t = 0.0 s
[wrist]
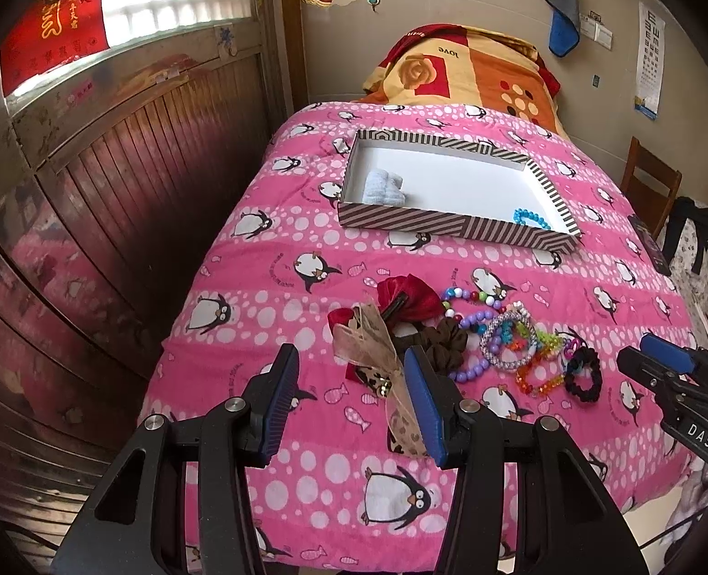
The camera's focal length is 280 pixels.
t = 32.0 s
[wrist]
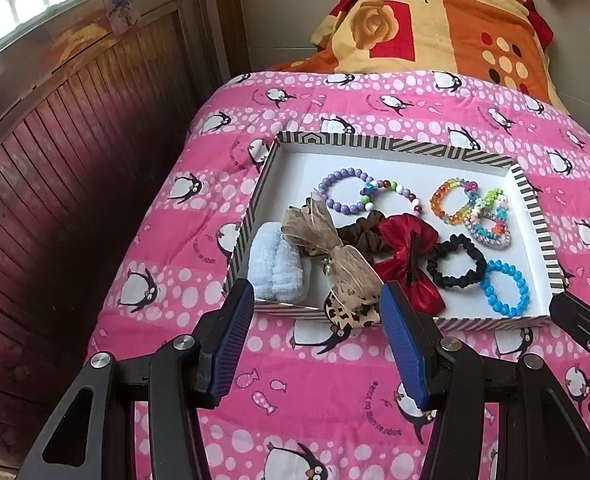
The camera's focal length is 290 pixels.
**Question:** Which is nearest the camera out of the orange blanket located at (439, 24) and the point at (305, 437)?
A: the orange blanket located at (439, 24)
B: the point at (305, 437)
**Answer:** B

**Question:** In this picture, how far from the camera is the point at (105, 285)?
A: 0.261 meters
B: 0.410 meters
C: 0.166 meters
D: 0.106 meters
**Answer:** B

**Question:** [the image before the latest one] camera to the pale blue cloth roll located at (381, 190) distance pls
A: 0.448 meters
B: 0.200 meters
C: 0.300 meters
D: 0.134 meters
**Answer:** C

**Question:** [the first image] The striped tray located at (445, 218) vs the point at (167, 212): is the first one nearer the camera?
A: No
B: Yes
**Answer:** B

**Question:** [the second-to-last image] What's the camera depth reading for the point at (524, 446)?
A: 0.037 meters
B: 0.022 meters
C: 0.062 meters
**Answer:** C

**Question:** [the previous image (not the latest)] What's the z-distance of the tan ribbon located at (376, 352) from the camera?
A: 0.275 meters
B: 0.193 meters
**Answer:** B

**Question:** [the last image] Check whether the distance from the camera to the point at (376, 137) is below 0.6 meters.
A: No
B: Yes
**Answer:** B

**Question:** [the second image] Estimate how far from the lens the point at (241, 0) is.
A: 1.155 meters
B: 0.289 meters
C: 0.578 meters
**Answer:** C

